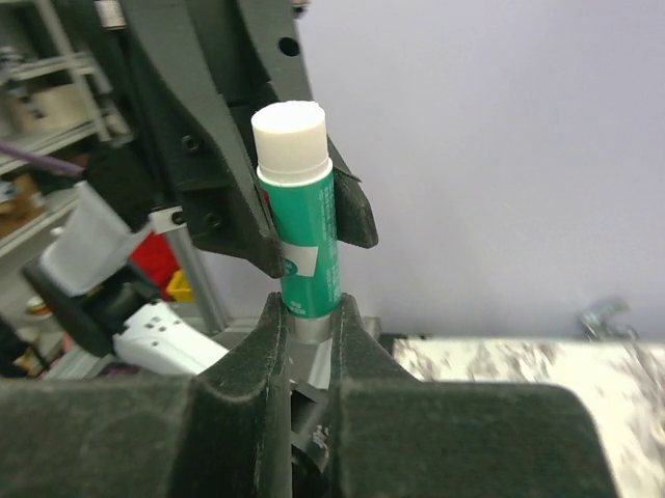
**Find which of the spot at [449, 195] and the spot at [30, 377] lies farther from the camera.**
The spot at [30, 377].

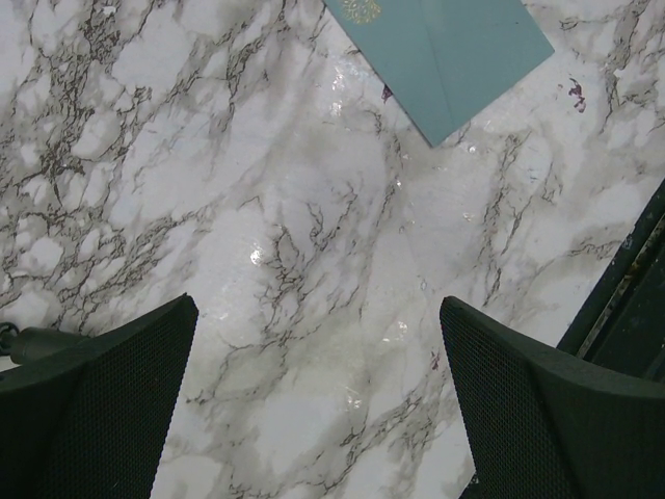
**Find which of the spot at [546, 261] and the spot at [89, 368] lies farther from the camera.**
The spot at [546, 261].

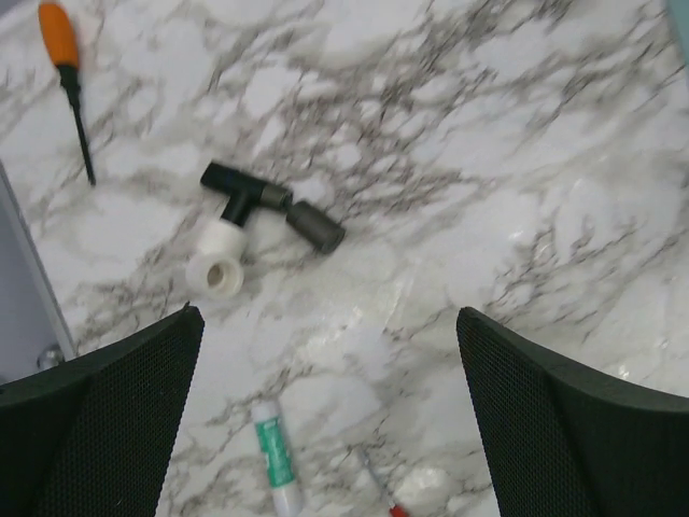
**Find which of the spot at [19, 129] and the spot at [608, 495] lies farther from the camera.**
The spot at [19, 129].

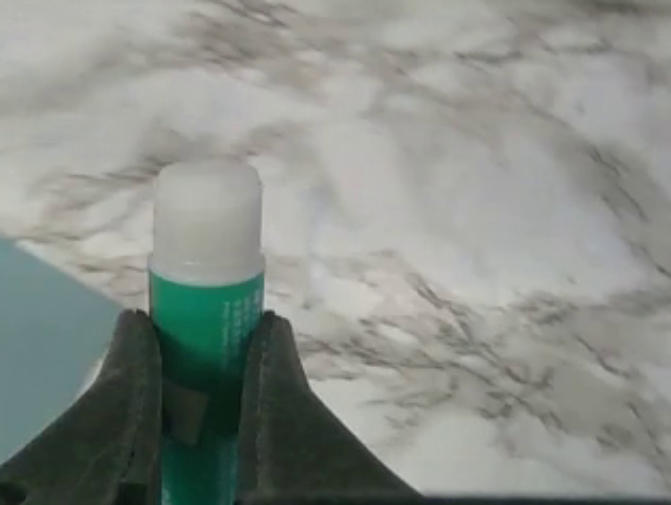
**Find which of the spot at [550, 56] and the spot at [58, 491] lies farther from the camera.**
The spot at [550, 56].

